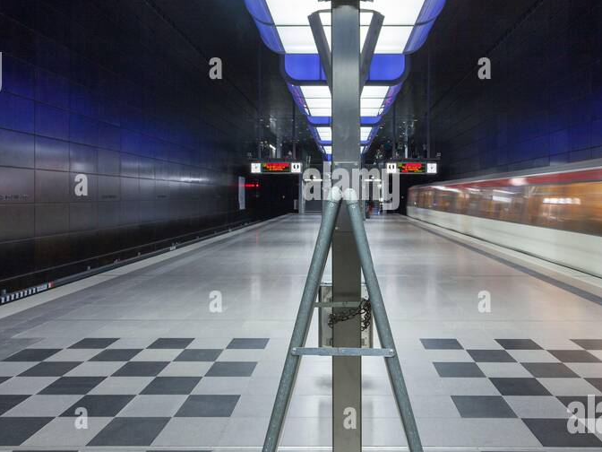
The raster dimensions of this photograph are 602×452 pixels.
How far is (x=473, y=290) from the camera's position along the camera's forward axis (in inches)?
314

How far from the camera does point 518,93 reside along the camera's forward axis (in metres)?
14.7

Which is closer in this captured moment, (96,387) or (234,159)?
(96,387)

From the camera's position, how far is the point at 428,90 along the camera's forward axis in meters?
19.3

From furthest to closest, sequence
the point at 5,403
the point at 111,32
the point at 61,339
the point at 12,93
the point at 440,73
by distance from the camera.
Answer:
the point at 440,73
the point at 111,32
the point at 12,93
the point at 61,339
the point at 5,403

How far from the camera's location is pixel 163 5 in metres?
12.5

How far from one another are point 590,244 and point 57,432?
28.8 ft

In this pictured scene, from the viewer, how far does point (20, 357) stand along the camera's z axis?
4.99 metres

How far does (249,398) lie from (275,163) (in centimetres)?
1877

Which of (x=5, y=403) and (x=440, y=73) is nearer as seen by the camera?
(x=5, y=403)

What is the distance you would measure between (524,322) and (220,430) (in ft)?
12.5

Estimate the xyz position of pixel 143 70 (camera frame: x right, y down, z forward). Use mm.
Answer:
(-3308, -3328, 12387)

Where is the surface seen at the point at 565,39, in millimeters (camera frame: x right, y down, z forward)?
(5686, -3996, 11535)

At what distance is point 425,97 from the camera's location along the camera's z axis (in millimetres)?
22237

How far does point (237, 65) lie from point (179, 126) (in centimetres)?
393

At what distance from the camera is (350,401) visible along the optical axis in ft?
5.70

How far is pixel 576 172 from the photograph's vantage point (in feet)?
32.0

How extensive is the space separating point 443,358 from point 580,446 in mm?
1730

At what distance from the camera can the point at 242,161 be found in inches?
919

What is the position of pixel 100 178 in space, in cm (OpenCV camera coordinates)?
(-356, -86, 1051)

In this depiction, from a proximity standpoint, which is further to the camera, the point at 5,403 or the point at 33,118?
the point at 33,118

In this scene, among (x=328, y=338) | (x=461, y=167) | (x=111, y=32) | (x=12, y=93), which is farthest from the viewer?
(x=461, y=167)

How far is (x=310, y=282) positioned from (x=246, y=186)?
23967 millimetres
